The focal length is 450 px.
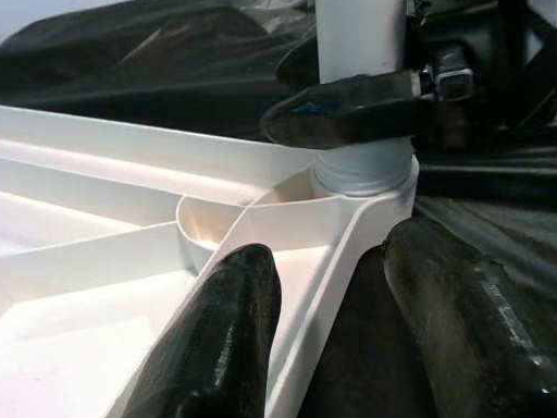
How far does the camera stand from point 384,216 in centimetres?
19.9

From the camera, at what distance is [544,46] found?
5.93 inches

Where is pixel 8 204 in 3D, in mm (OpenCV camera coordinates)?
(-164, -3, 276)

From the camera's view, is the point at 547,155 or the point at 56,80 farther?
the point at 56,80

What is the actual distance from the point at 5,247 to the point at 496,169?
26.9 cm

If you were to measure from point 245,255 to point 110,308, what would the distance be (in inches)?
5.26

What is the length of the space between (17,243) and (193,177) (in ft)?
0.328

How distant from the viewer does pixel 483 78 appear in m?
0.158

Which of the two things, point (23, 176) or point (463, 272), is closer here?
point (463, 272)

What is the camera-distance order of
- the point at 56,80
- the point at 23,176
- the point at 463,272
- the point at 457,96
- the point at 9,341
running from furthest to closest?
the point at 56,80 > the point at 23,176 > the point at 9,341 > the point at 457,96 > the point at 463,272

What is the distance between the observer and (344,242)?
17.2cm

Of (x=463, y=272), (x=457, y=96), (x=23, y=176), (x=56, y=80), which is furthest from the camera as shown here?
(x=56, y=80)

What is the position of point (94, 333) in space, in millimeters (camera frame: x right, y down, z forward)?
(-78, 53, 191)

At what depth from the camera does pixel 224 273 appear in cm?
8.0

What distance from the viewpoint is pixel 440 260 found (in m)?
0.076

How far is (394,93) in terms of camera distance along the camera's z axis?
0.529ft

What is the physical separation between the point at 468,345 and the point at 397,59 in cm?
14.0

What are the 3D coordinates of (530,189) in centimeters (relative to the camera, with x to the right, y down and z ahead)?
(13.2, -1.0, 22.6)

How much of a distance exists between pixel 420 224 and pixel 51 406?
0.502 feet

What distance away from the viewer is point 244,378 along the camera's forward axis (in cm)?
6.4

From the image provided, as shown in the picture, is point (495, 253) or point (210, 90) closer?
point (495, 253)

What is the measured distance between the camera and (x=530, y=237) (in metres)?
0.205
